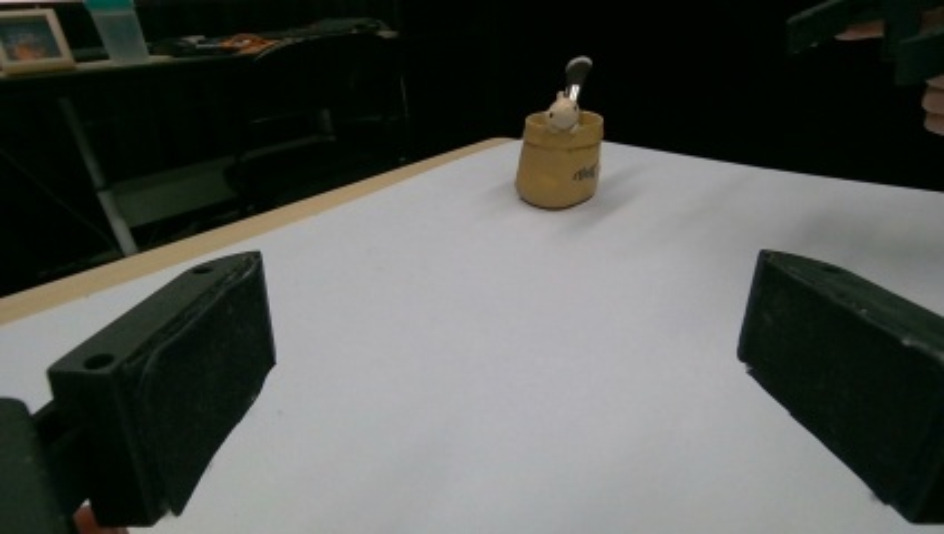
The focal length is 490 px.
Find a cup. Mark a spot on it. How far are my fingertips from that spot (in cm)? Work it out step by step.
Where the fingertips would meet: at (515, 275), depth ≈ 11.2 cm
Cup: at (559, 161), depth ≈ 44.6 cm
Ahead = object depth − fingertip depth = 44.6 − 11.2 = 33.4 cm
Right of the fingertips ≈ 7.1 cm
Down from the fingertips ≈ -10.0 cm
Straight-line distance = √(ahead² + right² + down²) = √(33.4² + 7.1² + (-10.0)²) = 35.6 cm
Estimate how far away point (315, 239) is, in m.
0.438
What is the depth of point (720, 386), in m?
0.258
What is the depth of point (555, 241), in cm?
41.4
